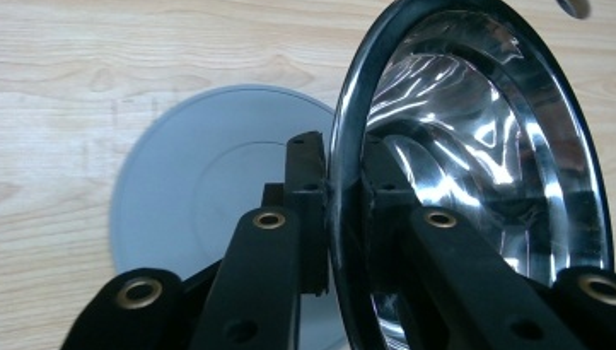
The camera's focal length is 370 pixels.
Along the camera's viewing axis, the grey disc at (197, 197) is 197 millimetres out.
Between pixel (4, 188) and pixel (611, 159), the lens is nearest to pixel (4, 188).
The distance between the camera and pixel (226, 198) comes out to 201 millimetres.
The estimated distance from pixel (456, 152) to pixel (4, 188) is 208 millimetres.
Pixel (86, 115) and pixel (420, 330) differ in depth, and the closer of them is pixel (420, 330).
Pixel (456, 152) appears at a camera distance of 157 millimetres.
From the lens, pixel (471, 115) is about 155 millimetres away.
Measured point to point, the grey disc at (197, 197) and pixel (471, 115) are 140 millimetres apart.
